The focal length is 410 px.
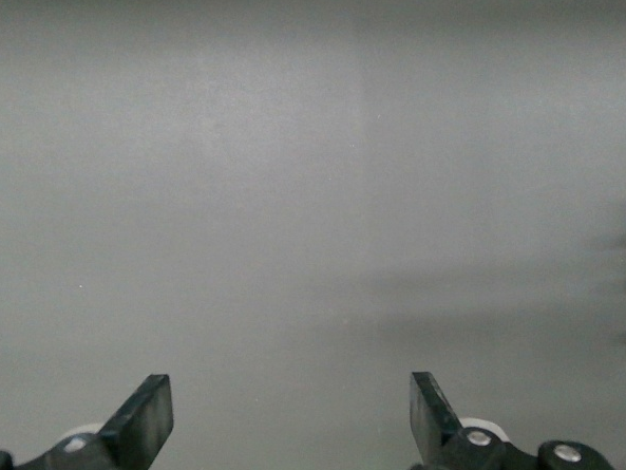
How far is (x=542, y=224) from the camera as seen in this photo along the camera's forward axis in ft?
1.866

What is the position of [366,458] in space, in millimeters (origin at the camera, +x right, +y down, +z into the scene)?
(84, 352, 629)

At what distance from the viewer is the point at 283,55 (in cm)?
54.8

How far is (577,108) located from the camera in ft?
1.789

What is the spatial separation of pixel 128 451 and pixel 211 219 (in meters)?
0.481

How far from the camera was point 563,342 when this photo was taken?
0.592 metres

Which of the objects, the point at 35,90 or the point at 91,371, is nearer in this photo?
the point at 35,90

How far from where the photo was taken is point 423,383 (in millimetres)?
135

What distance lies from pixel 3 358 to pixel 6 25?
1.566 feet

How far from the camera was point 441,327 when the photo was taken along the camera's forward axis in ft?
1.951

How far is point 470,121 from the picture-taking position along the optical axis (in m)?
0.552

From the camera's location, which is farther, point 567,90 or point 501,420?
point 501,420

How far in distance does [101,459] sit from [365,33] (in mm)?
560

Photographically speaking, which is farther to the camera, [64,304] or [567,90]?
[64,304]

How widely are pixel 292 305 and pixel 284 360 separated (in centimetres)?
8.7

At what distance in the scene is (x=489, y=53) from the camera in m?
0.539

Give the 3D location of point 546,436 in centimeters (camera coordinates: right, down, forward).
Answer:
(36.0, 31.2, 61.5)

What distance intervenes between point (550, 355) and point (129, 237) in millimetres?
642

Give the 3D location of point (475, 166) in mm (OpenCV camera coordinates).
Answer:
(223, -94, 560)

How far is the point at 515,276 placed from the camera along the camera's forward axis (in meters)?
0.580

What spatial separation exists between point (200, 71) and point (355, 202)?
0.274 m
